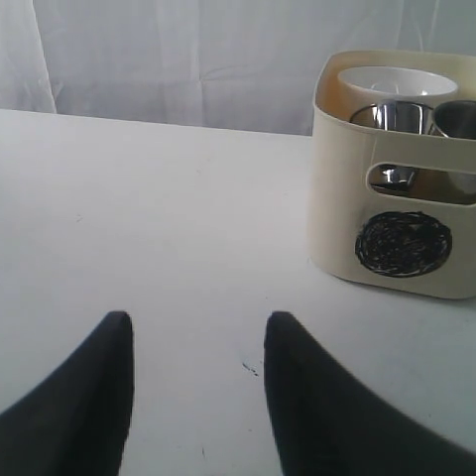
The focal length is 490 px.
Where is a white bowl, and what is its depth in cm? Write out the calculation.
Pixel: (367, 84)
Edge pixels: (342, 93), (451, 80)
Size in pixels = √((451 − 342)² + (93 − 80)²) = 110 px
Actual size ≈ 12.9 cm
Distance from the camera = focal length × actual size ÷ size in pixels = 490 × 12.9 ÷ 110 = 57.5 cm
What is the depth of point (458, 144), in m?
0.373
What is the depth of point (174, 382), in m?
0.351
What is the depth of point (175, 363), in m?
0.368
